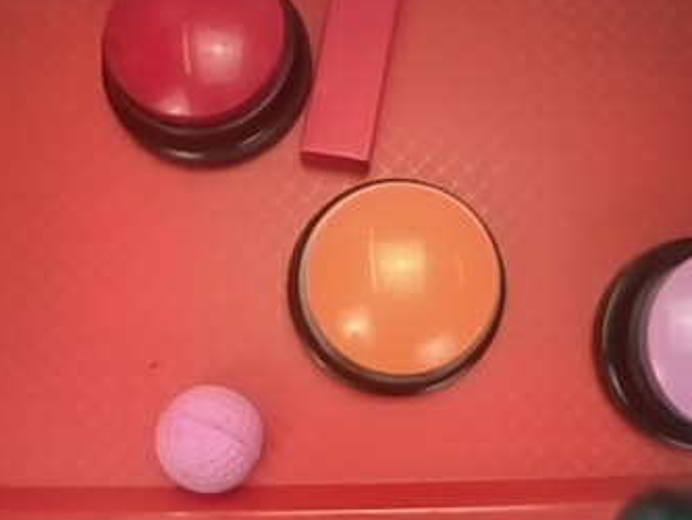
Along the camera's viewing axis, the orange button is 25 cm out.
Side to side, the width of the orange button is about 8 cm.
